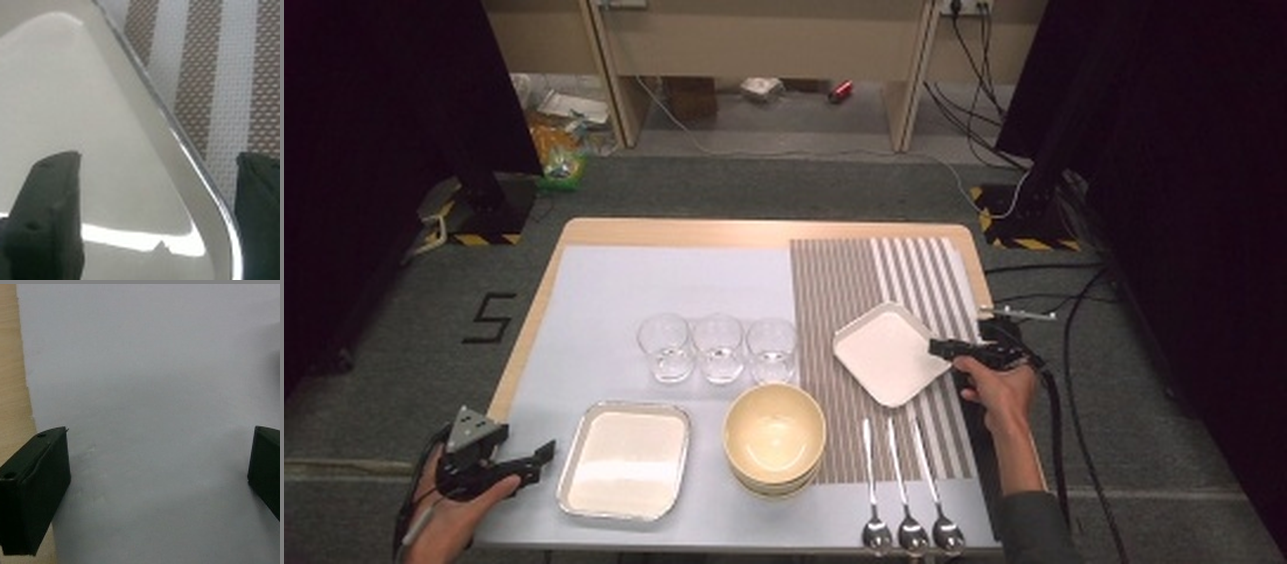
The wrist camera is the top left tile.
From the viewpoint of this shot, is the spot at (250, 14) under 9 cm away? True or false? false
Compare the depth of the spot at (241, 181) and the spot at (3, 170); which is closer to the camera? Answer in a sentence. Between the spot at (3, 170) and the spot at (241, 181), the nearer to the camera turns out to be the spot at (241, 181).
Depth estimate for the spot at (183, 79), please. Answer in a sentence. The range from the camera to the spot at (183, 79) is 14.9 cm.
What's the depth to the spot at (229, 96)? Answer in a sentence. In camera coordinates, the spot at (229, 96) has a depth of 14.1 cm.
I want to know how far the spot at (263, 7) is from the camera. Answer in a sentence. The z-distance from the camera to the spot at (263, 7) is 15.2 cm.
Quick one: depth of the spot at (229, 42)? Answer in a sentence. The spot at (229, 42) is at a depth of 15.0 cm.
